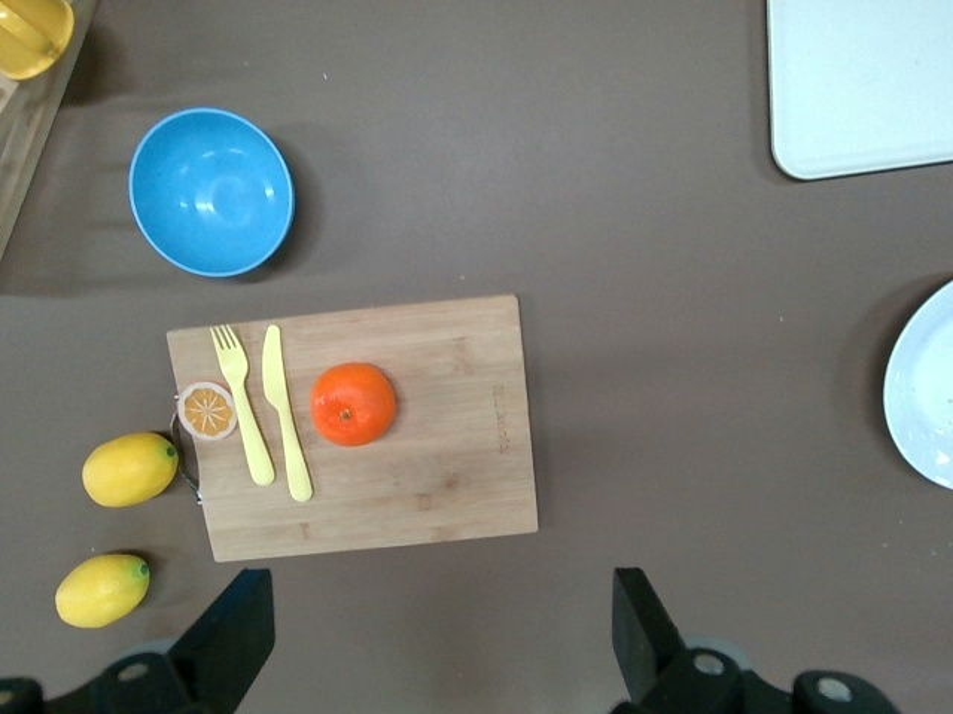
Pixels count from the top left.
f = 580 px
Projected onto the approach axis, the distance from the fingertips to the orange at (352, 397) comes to 331 millimeters.
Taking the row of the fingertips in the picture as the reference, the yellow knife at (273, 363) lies above it.
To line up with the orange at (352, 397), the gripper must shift left.
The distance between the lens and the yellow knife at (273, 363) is 542 millimeters.
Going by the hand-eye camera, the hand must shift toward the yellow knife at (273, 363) up.
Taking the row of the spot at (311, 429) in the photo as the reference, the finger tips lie below it.
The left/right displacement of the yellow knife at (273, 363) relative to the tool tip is 186 millimeters left.
